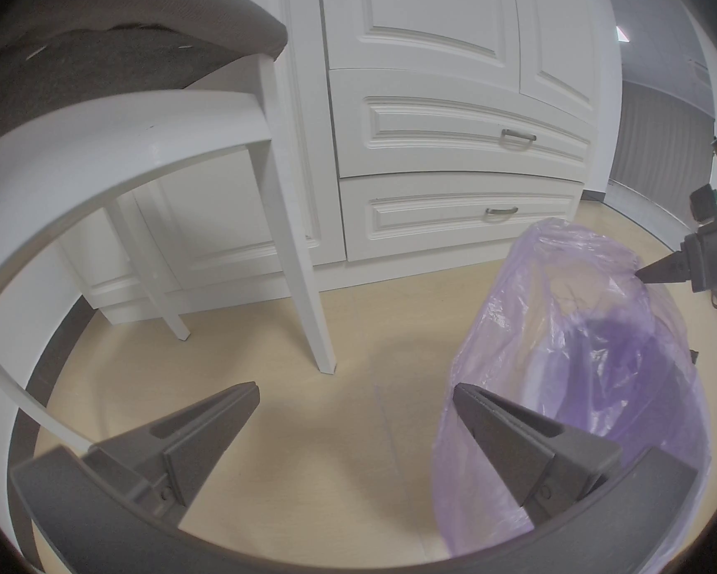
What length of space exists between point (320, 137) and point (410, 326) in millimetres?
393

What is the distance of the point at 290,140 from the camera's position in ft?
0.987

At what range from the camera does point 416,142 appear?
1.104ft

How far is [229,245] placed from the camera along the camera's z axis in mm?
392

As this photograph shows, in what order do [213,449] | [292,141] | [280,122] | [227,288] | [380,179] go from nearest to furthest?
[213,449], [280,122], [292,141], [380,179], [227,288]

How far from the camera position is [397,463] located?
0.814 feet

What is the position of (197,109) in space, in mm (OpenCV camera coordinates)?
(-83, -91, 73)

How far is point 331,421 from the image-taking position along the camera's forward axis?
0.989ft

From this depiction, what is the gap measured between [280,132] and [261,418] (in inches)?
15.39

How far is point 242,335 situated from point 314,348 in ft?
0.736

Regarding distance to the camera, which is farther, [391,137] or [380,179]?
[380,179]

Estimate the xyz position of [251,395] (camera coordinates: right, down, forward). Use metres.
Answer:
(-0.048, 0.049, 0.084)

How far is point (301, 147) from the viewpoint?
31.1 centimetres

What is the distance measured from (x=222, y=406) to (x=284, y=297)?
47.3 cm

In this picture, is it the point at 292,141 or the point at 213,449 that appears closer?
the point at 213,449

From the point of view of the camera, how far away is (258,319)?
0.469 metres

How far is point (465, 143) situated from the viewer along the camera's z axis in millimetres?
346

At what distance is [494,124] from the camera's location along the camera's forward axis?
32.2 cm

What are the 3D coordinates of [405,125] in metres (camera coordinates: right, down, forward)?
(0.083, -0.280, 0.313)

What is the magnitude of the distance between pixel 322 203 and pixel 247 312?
1.038 ft

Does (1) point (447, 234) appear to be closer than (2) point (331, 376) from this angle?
No

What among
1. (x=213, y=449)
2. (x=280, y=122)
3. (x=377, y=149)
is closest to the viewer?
(x=213, y=449)

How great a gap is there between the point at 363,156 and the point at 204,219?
12.70 inches
